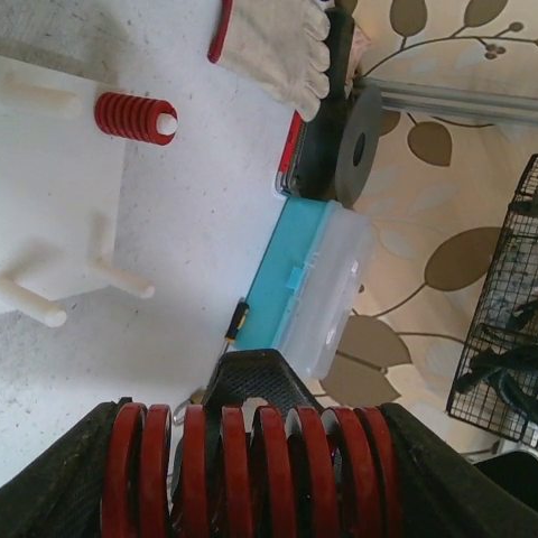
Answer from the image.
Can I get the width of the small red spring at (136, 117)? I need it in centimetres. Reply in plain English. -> About 2.9cm, judging by the image.
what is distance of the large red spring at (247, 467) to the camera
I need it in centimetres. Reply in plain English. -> Approximately 7.6cm.
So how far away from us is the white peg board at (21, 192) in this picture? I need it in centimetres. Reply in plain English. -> Maybe 28.0cm.
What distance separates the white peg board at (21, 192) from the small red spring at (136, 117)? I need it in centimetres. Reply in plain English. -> 8.9cm or so.
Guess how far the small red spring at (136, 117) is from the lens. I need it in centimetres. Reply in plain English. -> The depth is 29.2cm.
